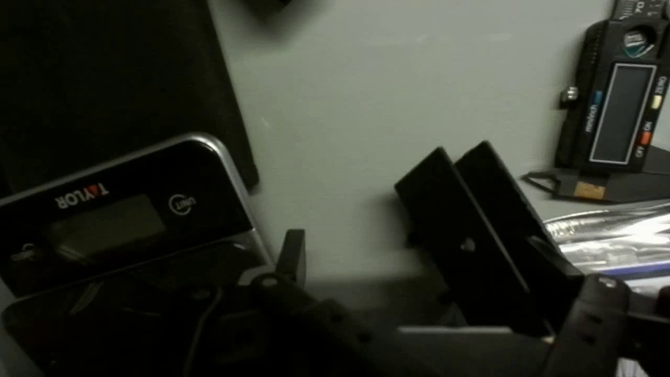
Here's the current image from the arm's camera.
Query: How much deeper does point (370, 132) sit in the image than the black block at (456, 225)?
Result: 1.3 inches
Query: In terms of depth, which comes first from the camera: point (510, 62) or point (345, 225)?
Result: point (510, 62)
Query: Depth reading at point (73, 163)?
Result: 7.5 inches
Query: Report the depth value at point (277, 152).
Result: 7.9 inches
